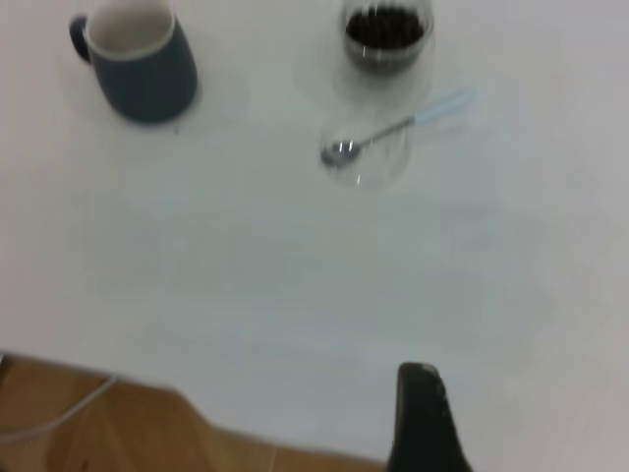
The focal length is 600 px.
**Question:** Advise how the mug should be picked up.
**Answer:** By its handle, keeping it upright

**Question:** distance the spoon near 398,129 and point 414,343
Use inches.
**Answer:** Somewhere around 8.6 inches.

**Question:** Out of point 173,336 and the spoon near 398,129, which is closer in?
**Answer:** It's point 173,336.

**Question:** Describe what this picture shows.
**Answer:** A blurry view from above shows a white tabletop with a dark mug, a clear container of dark contents and a spoon resting on a clear round object, with a black gripper part at the bottom edge.

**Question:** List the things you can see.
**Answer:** Mug, glass container with dark contents, spoon, clear round object, white table, black gripper part, pale cable

